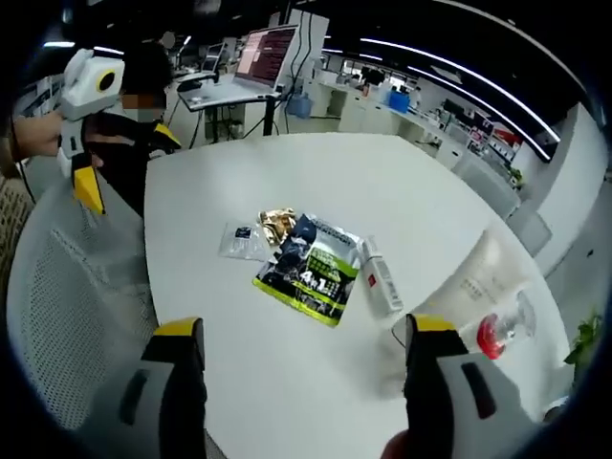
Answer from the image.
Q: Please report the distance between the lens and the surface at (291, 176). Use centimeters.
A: About 42.3 centimeters.
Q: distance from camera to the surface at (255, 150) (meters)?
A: About 0.486 meters.
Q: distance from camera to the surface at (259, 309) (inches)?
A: About 8.6 inches.
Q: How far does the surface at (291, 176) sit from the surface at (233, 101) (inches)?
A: About 10.7 inches.
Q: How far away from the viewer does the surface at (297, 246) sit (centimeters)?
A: About 28.8 centimeters.
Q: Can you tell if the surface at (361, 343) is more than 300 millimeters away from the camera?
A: No.
